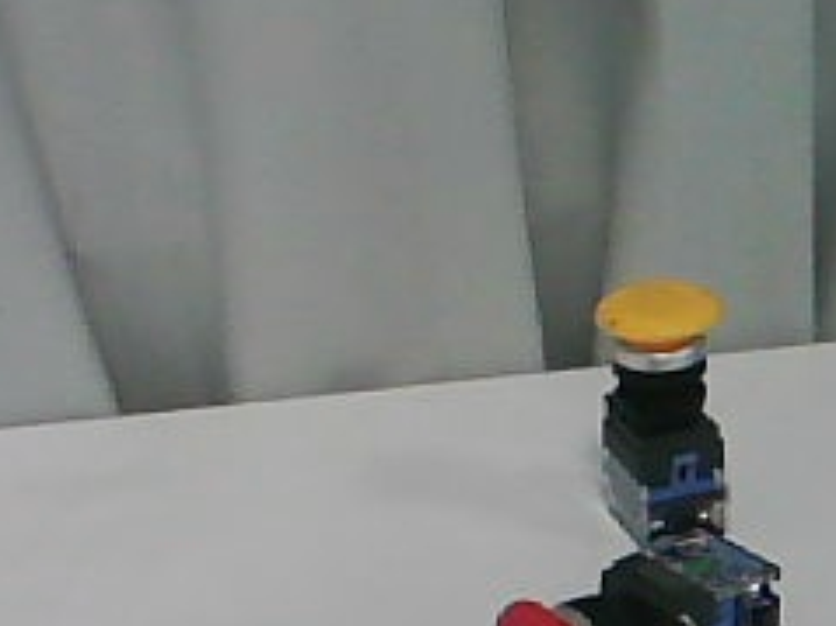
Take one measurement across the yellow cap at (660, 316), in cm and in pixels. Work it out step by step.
Actual span ~ 3.8 cm
Endpoints: (596, 316), (722, 316)
Apparent span = 722 - 596 = 126 px
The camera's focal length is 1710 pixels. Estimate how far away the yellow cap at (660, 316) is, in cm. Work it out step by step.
Depth = focal length * actual span / apparent span = 1710 * 3.8 / 126 = 51.6 cm
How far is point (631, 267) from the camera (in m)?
0.652
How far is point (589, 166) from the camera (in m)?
0.648
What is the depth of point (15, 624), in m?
0.548
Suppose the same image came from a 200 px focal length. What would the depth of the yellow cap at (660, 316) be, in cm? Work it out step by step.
Depth = focal length * actual span / apparent span = 200 * 3.8 / 126 = 6.0 cm
